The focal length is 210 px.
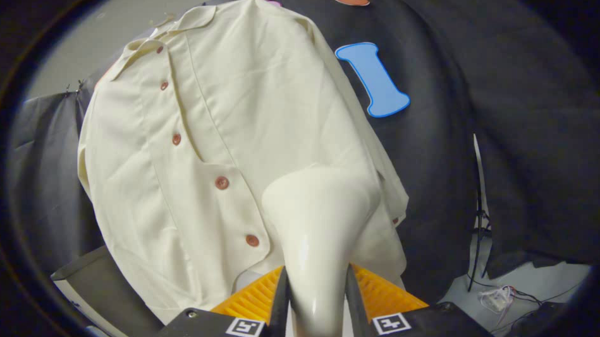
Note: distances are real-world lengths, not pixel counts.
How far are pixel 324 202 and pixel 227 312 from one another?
10.2 centimetres

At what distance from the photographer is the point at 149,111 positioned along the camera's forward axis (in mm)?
211

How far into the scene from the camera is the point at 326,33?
55.4cm

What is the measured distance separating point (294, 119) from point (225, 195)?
11.5 centimetres

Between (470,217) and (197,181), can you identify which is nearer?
(197,181)

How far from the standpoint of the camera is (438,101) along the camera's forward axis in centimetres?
53.6

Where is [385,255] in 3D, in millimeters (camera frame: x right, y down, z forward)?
(88, 105, 185)

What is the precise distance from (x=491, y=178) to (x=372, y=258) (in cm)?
79.9

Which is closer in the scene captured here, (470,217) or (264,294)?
(264,294)

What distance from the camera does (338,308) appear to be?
100 millimetres

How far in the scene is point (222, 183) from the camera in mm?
203

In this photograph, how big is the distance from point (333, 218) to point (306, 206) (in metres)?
0.022

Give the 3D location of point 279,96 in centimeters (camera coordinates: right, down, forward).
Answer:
(-2.4, -9.2, 21.7)

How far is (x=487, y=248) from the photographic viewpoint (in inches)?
31.72

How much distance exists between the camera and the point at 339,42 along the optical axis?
55.2 cm

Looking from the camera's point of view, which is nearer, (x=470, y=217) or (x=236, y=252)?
(x=236, y=252)

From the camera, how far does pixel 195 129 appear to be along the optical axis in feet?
0.686

